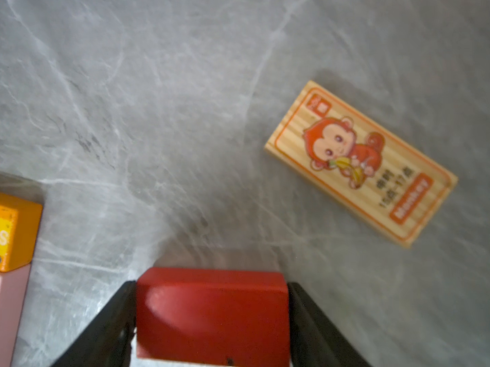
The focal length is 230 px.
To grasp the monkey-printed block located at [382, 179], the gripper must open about 2.9 cm.
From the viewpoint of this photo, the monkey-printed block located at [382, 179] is 8.2 cm away.
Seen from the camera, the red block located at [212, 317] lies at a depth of 8.4 cm.
